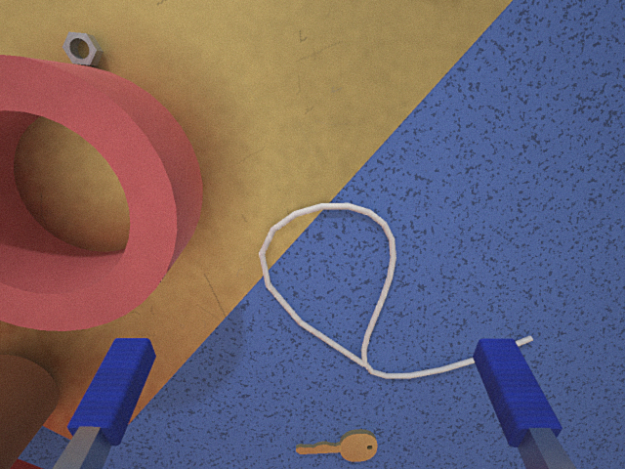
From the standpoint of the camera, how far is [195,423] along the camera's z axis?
0.255 meters

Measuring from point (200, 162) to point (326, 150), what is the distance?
6.5cm

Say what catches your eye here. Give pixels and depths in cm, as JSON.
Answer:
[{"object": "key", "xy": [348, 446], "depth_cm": 26.4}, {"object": "nut", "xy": [73, 49], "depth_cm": 17.2}]

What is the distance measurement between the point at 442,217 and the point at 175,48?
0.531ft

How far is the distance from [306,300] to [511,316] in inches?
5.10

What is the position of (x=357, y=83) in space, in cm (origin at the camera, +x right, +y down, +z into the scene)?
(2.2, -7.4, 18.7)

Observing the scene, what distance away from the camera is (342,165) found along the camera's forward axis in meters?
0.200

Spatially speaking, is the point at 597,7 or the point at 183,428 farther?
the point at 183,428

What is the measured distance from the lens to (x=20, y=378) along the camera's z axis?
0.719ft

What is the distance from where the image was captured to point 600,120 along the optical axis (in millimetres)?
199

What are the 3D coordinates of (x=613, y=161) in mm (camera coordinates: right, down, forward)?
(164, -40, 207)

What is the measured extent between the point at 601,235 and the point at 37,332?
0.337 meters

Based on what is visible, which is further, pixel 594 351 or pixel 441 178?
pixel 594 351

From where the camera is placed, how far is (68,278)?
17.8 cm

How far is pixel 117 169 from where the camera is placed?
148mm

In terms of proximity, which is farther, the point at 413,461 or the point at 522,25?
the point at 413,461

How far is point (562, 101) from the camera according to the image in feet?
0.639

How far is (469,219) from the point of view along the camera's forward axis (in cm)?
21.5
